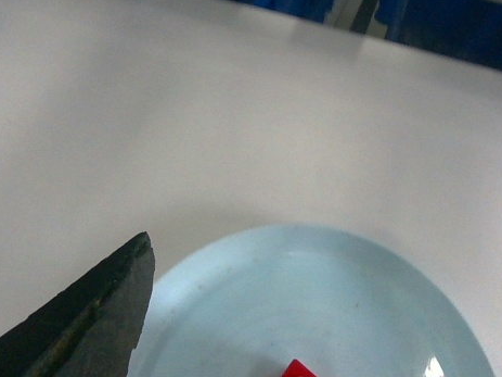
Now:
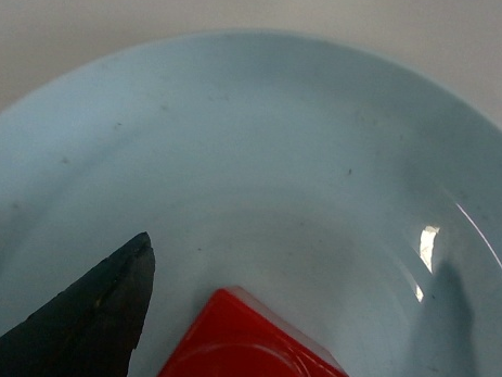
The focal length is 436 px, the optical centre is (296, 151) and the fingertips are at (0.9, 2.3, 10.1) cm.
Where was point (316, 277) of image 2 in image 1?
[336, 366]
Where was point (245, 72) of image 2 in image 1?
[301, 244]
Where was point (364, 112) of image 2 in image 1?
[366, 271]
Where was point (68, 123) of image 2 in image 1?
[205, 267]
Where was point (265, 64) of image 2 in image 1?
[312, 241]
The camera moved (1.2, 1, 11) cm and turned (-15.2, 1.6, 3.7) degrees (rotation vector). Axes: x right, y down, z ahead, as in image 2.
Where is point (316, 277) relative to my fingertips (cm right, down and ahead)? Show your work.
In image 1: (336, 366)
Lens distortion: small
Corrected for the turn = (336, 366) rotated by (15.2, -1.6, -3.7) degrees = (330, 234)
Disparity in y = 234 − 277 = -43 px
Pixels from centre = 234 − 151 = 83 px
Depth = (focal length × move down − pixels from centre × move ahead) ÷ disparity = (436 × 1 − 83 × 11) ÷ (-43) = (436 − 913) ÷ (-43) = -477 ÷ (-43) = 11.1 cm
Right of the camera = (x − centre x) × depth ÷ focal length = (316 − 296) × 11.1 ÷ 436 = 0.5 cm
Down from the camera = (y − centre y) × depth ÷ focal length = (277 − 151) × 11.1 ÷ 436 = 3.2 cm
Offset = (right, down, depth) − fingertips = (0.5, 3.2, 11.1) − (0.9, 2.3, 10.1) = (-0.4, 0.9, 1.0) cm
Would closing now pinch that exact spot? maybe
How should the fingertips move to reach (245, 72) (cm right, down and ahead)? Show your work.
In image 1: (301, 244)
Lens distortion: small
Corrected for the turn = (301, 244) rotated by (15.2, -1.6, -3.7) degrees = (291, 127)
Disparity in y = 127 − 72 = 55 px
Pixels from centre = 127 − 151 = -24 px
Depth = (focal length × move down − pixels from centre × move ahead) ÷ disparity = (436 × 1 − (-24) × 11) ÷ 55 = (436 − (-264)) ÷ 55 = 700 ÷ 55 = 12.7 cm
Right of the camera = (x − centre x) × depth ÷ focal length = (245 − 296) × 12.7 ÷ 436 = -1.5 cm
Down from the camera = (y − centre y) × depth ÷ focal length = (72 − 151) × 12.7 ÷ 436 = -2.3 cm
Offset = (right, down, depth) − fingertips = (-1.5, -2.3, 12.7) − (0.9, 2.3, 10.1) = (-2.4, -4.6, 2.6) cm
Would closing now pinch that exact spot? no
